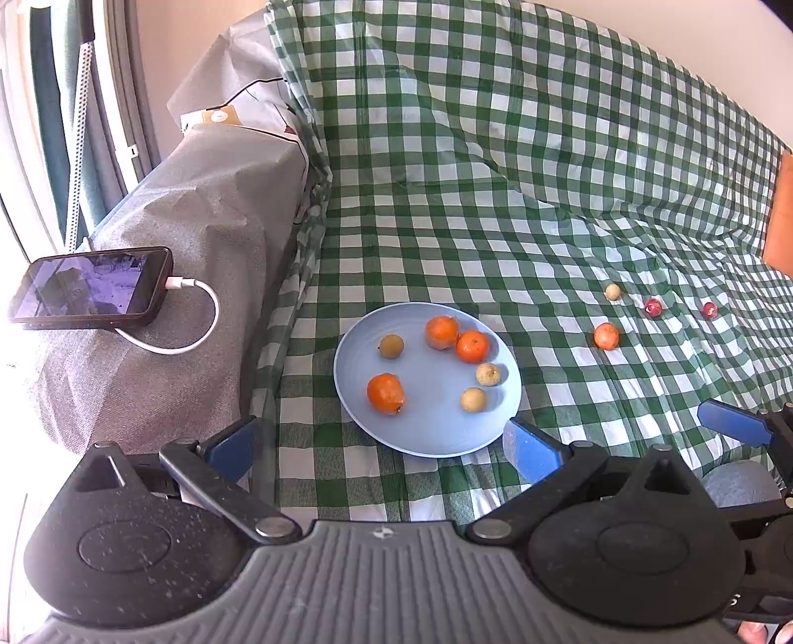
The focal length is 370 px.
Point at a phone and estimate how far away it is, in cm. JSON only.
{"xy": [100, 289], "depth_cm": 21.0}
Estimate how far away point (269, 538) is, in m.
0.054
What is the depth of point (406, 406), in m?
0.359
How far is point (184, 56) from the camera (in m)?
0.613
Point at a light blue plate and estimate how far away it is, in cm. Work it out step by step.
Location: (430, 425)
Edges: (333, 365), (520, 394)
Apparent size = sqrt((520 - 333)^2 + (394 - 365)^2) = 189 px
True size ≈ 19.3 cm
Depth = focal length * true size / apparent size = 370 * 19.3 / 189 = 37.8 cm
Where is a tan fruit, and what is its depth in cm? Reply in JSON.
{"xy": [475, 399], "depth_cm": 35.1}
